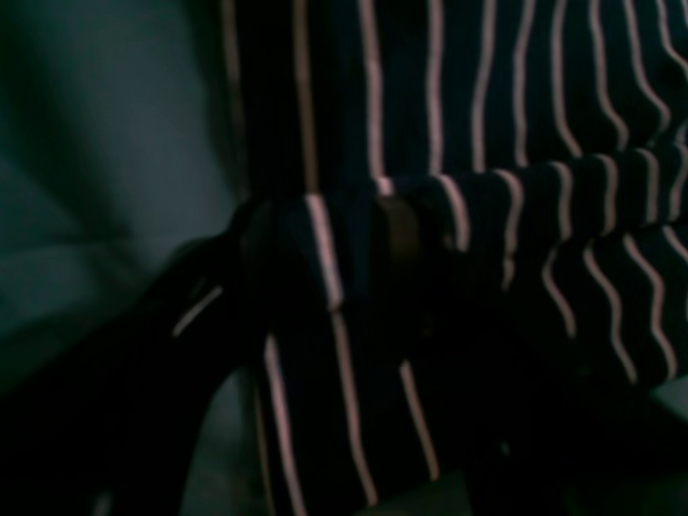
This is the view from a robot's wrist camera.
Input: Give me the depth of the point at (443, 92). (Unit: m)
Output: 0.160 metres.
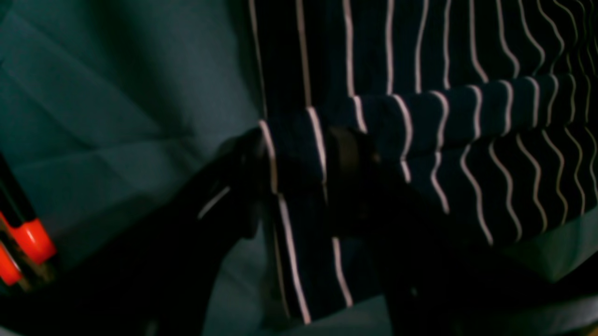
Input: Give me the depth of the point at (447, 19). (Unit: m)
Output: 0.169 metres.
